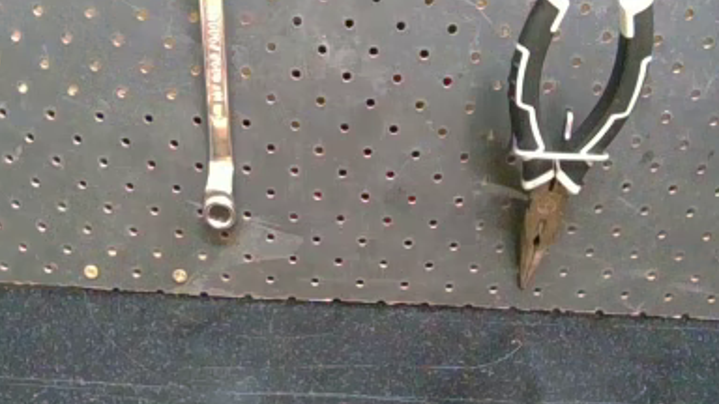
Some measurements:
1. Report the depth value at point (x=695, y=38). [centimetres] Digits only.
31
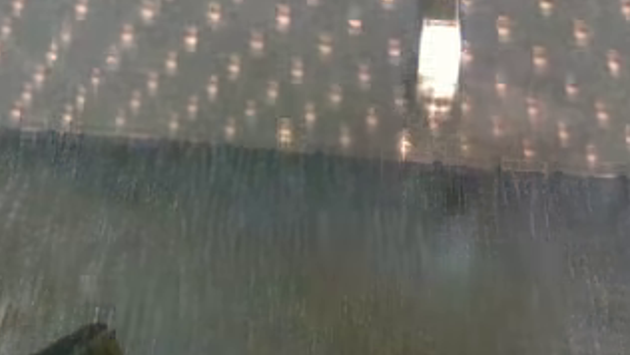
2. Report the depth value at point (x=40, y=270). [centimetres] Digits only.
30
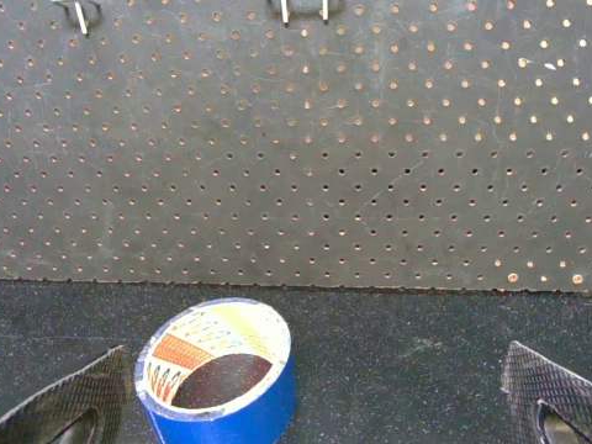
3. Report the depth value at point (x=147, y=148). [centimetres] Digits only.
34
